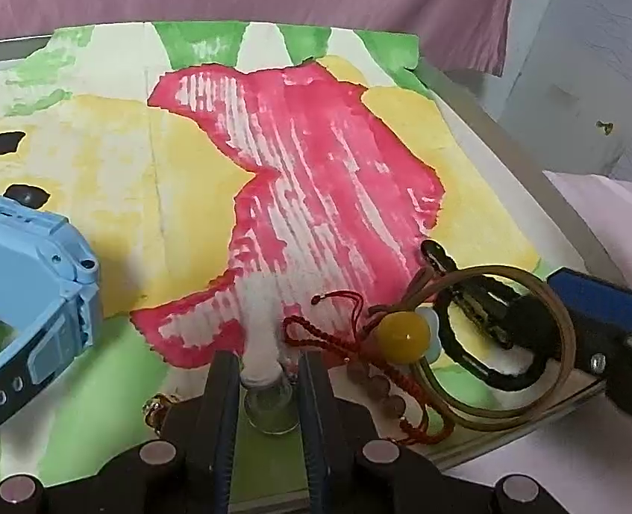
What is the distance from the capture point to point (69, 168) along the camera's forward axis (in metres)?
0.19

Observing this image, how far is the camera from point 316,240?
0.632 feet

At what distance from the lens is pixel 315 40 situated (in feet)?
0.89

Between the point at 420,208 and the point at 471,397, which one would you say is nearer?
the point at 471,397

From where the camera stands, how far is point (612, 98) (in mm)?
970

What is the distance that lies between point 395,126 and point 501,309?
5.45 inches

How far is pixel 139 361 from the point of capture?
0.14 metres

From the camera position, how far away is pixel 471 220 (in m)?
0.23

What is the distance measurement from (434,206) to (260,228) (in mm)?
95

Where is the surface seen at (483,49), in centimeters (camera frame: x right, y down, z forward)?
(44.3, -52.7, 104.8)

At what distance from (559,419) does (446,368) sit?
0.191ft

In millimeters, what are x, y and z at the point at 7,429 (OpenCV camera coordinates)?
(-89, 52, 106)

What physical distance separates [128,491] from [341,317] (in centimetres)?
11.0

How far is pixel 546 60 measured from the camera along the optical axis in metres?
1.15

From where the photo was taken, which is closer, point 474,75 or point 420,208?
point 420,208

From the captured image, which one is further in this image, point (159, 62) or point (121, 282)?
point (159, 62)

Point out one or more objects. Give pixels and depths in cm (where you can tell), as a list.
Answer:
- brown bangle (498, 400)
- blue smartwatch (5, 295): 11.2 cm
- yellow bead (401, 334): 14.3 cm

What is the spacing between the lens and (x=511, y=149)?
240 mm
